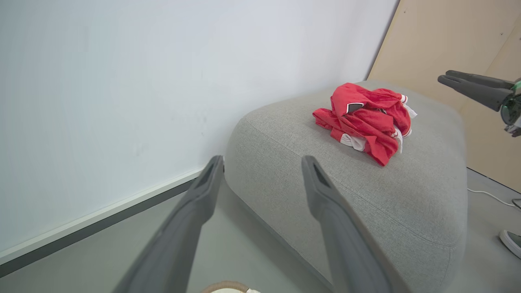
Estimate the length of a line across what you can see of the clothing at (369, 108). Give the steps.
True size ≈ 15.4 cm
Opposite edges: (349, 146), (381, 88)
Apparent size = √((381 − 349)² + (146 − 88)²) = 66 px
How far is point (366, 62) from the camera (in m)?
1.33
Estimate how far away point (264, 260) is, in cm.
54.3
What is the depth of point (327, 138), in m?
0.45
